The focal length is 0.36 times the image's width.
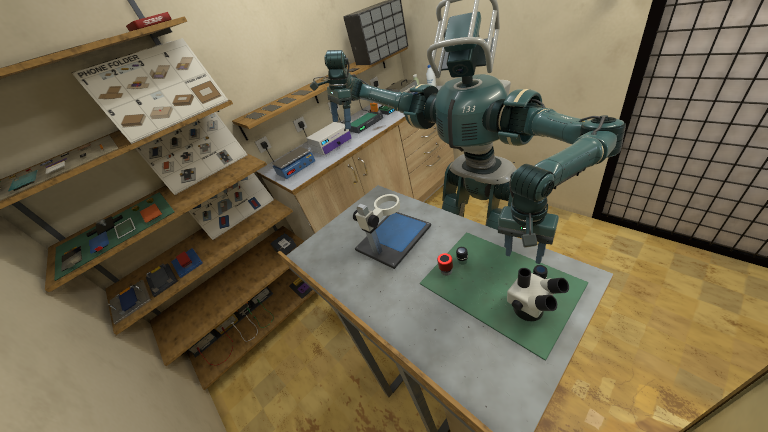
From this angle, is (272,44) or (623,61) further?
(272,44)

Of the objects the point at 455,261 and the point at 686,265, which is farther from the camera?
the point at 686,265

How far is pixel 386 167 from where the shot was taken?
2163 millimetres

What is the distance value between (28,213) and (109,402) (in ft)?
3.163

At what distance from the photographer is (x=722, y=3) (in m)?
1.234

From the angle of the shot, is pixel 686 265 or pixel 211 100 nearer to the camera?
pixel 211 100

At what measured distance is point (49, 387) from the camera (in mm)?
838

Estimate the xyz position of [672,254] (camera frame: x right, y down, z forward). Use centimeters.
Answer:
(176.6, 23.6, 181.3)

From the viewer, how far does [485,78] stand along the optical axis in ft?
3.575

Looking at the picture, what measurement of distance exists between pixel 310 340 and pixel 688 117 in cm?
246.4

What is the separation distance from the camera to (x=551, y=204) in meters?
2.337

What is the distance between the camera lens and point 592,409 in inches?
52.87

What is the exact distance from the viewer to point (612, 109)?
66.58 inches

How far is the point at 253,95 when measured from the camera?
1.808m

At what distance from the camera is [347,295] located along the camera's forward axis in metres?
1.015

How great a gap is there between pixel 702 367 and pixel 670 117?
1.234 m

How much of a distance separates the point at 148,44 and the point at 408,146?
5.202 feet

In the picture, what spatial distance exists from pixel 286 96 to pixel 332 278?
1.363 m

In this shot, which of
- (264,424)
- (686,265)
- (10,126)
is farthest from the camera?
(686,265)

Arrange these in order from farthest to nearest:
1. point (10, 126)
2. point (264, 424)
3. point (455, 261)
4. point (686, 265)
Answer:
point (686, 265)
point (264, 424)
point (10, 126)
point (455, 261)

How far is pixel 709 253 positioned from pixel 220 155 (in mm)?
2895

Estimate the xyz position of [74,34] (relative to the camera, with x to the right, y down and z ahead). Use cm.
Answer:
(-130.3, -76.4, 124.7)

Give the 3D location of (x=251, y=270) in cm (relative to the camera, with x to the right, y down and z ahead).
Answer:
(-86.9, 35.7, 194.2)
